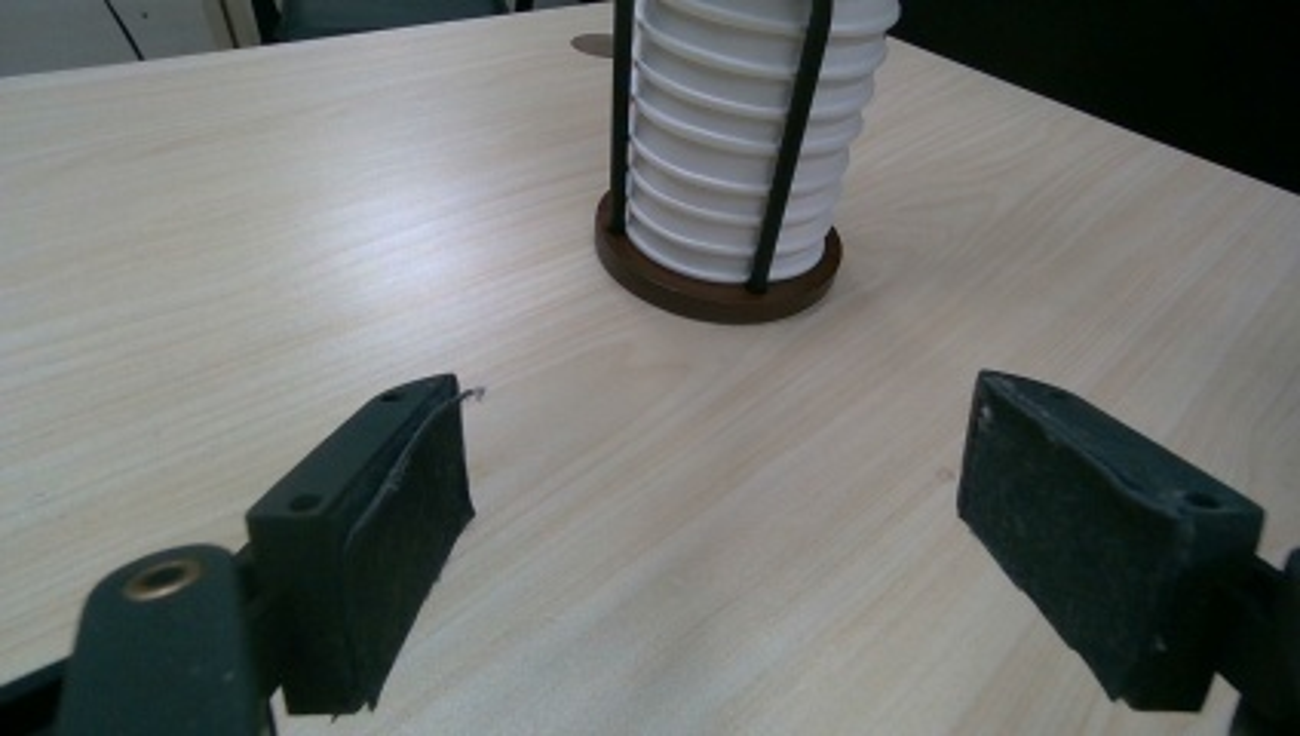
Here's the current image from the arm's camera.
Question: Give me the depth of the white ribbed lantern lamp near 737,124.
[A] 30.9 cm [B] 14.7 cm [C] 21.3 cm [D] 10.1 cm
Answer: [C] 21.3 cm

